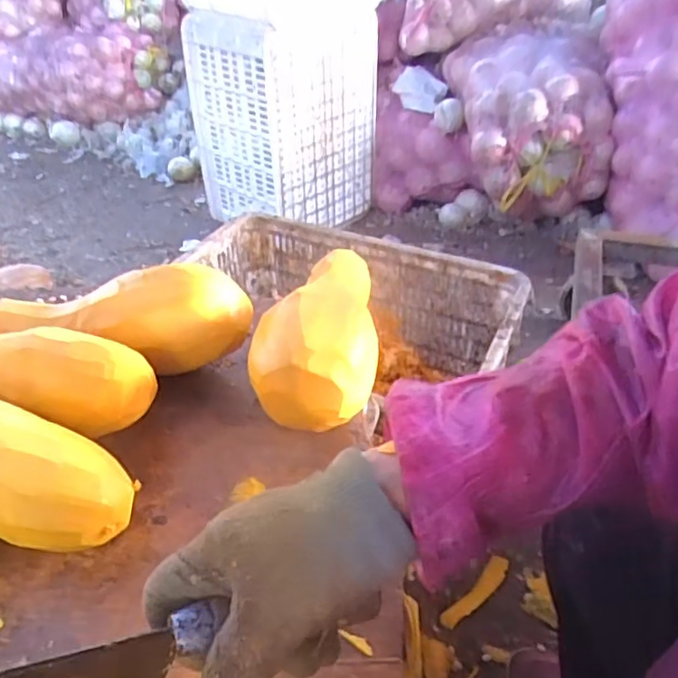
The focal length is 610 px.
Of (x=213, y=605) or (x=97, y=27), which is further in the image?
(x=97, y=27)

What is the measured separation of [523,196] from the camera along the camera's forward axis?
1440 mm

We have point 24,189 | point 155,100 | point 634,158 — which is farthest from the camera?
point 155,100

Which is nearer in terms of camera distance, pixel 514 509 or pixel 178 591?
pixel 178 591

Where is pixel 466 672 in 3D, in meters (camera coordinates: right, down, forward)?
(0.151, 0.395, 0.723)

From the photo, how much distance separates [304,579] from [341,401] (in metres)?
0.284

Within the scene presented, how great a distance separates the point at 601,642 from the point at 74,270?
1.298 meters

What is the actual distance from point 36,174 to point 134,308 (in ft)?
5.189

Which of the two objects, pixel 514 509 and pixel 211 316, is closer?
pixel 514 509

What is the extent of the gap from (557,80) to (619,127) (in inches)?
6.88

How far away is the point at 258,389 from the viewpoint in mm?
552

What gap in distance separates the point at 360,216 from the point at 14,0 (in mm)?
1523

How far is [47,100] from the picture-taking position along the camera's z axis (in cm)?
205.3

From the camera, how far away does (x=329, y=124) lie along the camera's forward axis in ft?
4.702

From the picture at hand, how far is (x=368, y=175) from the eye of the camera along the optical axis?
1571mm

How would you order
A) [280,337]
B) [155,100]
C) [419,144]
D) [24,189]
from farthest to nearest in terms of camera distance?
[155,100] → [24,189] → [419,144] → [280,337]

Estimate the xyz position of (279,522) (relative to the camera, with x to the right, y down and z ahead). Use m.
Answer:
(-0.026, 0.081, 0.268)

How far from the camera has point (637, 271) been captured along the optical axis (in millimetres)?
1137

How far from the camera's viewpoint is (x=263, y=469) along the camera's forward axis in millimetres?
589

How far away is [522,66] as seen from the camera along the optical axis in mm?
1462

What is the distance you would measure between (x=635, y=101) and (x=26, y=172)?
175.1cm

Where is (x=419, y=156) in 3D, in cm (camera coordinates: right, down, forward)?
(21.1, -47.5, 160.4)

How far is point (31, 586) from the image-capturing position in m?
0.492
